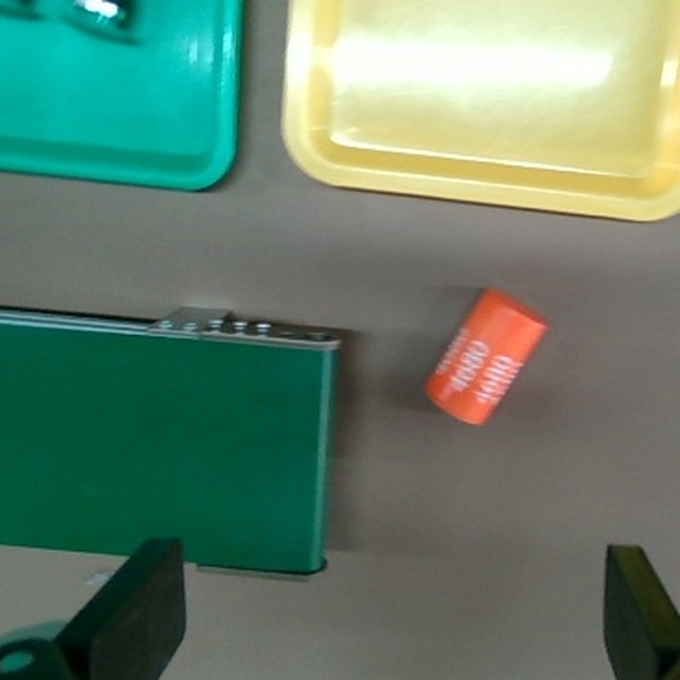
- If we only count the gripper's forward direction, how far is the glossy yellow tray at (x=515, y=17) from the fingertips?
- I'd say 32 centimetres.
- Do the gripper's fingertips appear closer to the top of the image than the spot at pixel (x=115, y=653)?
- Yes.
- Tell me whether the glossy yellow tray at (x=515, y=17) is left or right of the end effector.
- Right, I think.
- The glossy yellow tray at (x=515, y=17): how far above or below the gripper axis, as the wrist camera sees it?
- 20 centimetres up in the wrist view.
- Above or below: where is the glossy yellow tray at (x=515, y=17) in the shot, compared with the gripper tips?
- The glossy yellow tray at (x=515, y=17) appears above the gripper tips in the shot.
